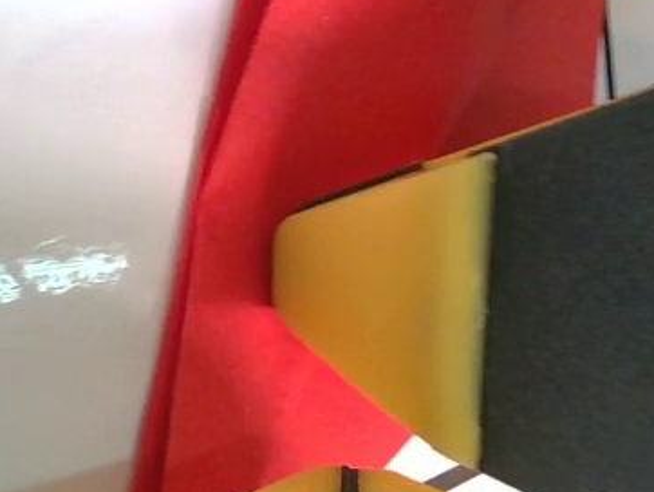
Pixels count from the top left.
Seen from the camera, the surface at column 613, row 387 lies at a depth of 7.3 centimetres.
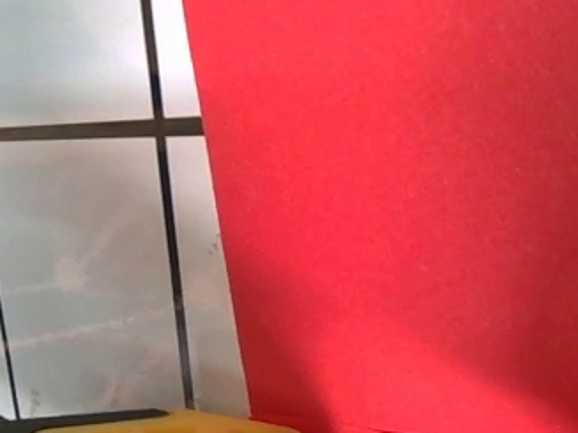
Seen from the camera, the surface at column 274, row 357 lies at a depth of 14.4 centimetres.
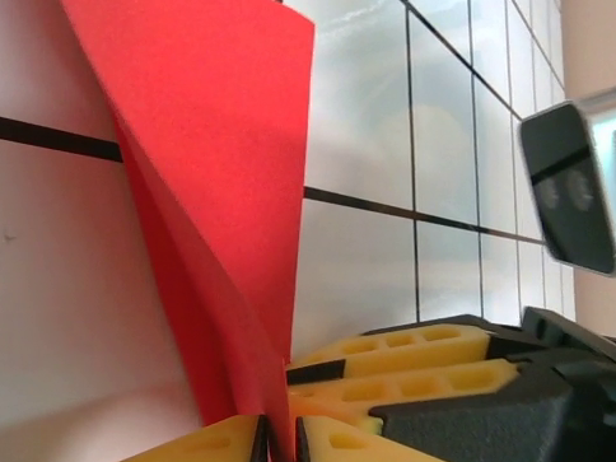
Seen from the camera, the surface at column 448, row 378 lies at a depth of 11.7 centimetres.
